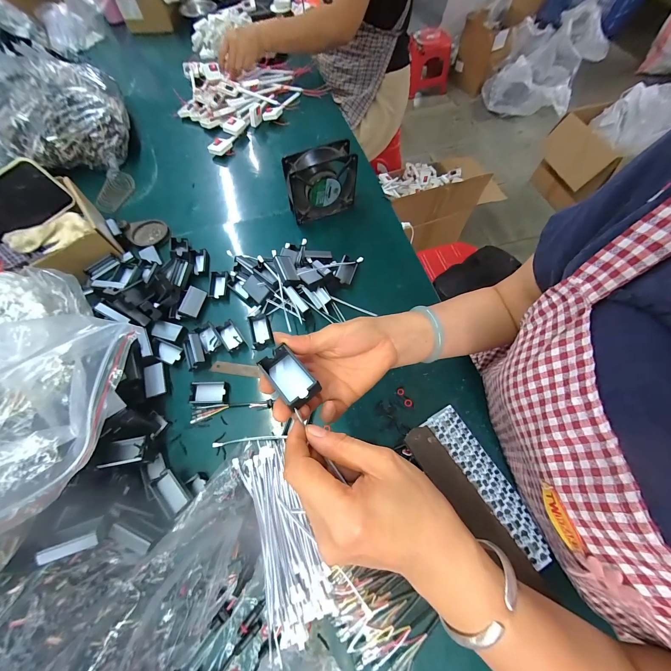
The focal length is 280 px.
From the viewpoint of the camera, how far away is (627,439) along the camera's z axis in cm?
16.7

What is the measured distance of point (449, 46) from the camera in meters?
1.84

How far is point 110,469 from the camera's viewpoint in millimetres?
345

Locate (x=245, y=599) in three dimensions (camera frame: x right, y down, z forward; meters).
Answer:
(-0.102, 0.299, 0.321)

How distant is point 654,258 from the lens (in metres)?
0.17

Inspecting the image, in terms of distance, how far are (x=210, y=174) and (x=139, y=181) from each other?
0.22 meters

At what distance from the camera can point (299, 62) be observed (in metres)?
0.83

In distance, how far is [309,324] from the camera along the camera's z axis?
1.539 feet

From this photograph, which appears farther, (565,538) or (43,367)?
(565,538)

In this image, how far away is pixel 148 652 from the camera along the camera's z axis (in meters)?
0.25

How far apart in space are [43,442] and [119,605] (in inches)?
6.21

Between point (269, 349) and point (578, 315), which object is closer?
point (578, 315)

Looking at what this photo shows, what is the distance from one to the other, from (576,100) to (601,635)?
2.74 meters

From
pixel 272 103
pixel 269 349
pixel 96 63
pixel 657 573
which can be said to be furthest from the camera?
pixel 96 63

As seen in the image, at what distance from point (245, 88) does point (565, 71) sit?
202.0 centimetres

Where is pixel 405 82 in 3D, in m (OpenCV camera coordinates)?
(0.226, -0.820, 0.917)

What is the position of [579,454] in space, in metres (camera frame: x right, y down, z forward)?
(0.165, 0.080, 0.191)

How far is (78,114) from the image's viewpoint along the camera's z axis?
573 mm

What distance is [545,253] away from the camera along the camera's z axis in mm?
280

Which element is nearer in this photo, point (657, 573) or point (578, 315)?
point (657, 573)

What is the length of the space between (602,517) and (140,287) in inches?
23.02

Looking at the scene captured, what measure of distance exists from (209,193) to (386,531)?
68.5cm

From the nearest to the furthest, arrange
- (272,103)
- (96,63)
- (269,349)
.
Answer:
1. (269,349)
2. (272,103)
3. (96,63)
